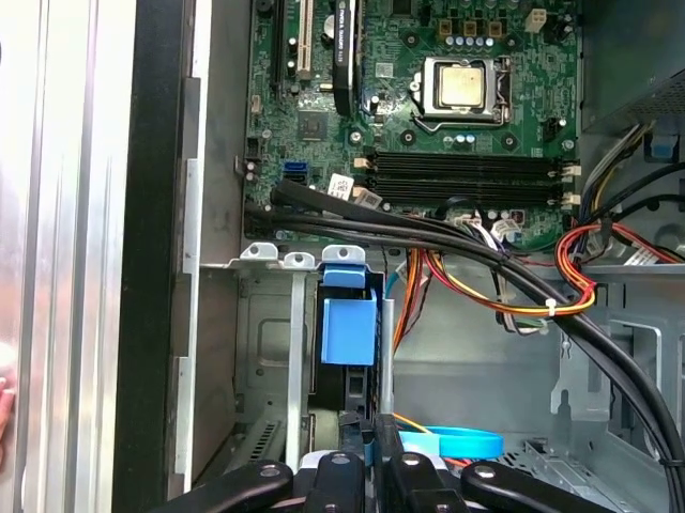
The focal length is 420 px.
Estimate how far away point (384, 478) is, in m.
0.111
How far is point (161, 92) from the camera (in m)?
0.156
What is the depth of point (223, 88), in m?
0.258
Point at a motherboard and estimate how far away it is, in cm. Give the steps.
Location: (393, 106)
Endpoints: (248, 113), (576, 125)
Apparent size = sqrt((576 - 248)**2 + (125 - 113)**2) = 328 px
True size ~ 24.4 cm
Distance from the camera = focal length * true size / apparent size = 420 * 24.4 / 328 = 31.2 cm
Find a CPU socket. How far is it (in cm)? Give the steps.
Location: (457, 90)
Endpoints: (412, 95), (510, 92)
Apparent size = sqrt((510 - 412)**2 + (95 - 92)**2) = 98 px
True size ~ 7.2 cm
Distance from the camera = focal length * true size / apparent size = 420 * 7.2 / 98 = 30.9 cm
